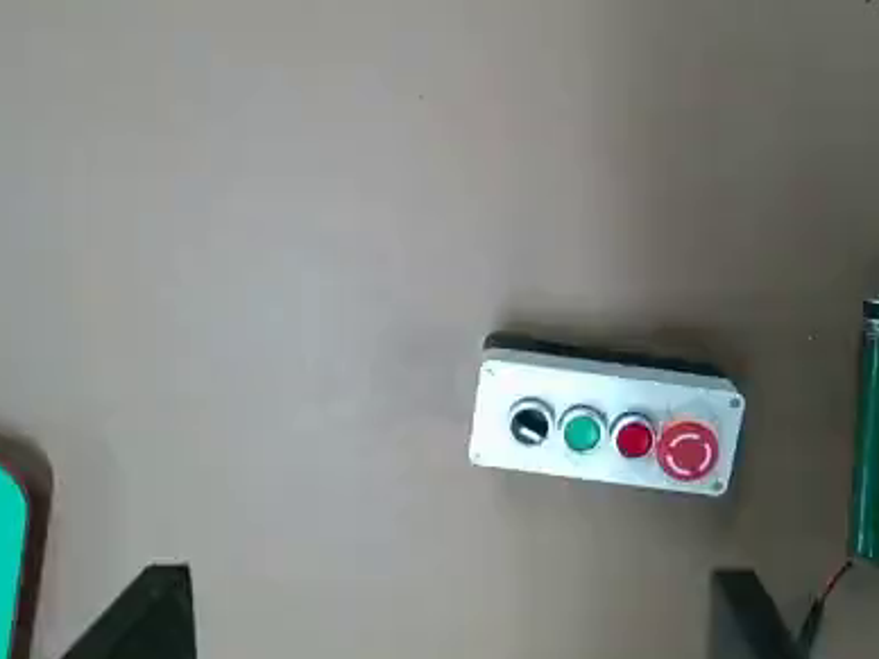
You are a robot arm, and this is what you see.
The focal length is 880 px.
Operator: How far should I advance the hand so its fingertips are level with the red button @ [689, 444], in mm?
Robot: Roughly 382 mm.
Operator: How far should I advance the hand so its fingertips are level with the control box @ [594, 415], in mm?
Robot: Roughly 395 mm.
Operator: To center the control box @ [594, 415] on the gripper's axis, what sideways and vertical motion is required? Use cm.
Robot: Right 5.8 cm; down 7.4 cm.
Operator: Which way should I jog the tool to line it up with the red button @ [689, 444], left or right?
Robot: Right.
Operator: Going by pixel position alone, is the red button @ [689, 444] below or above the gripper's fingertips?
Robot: Above.
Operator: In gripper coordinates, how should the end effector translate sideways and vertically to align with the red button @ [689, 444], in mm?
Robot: Right 116 mm; down 89 mm.
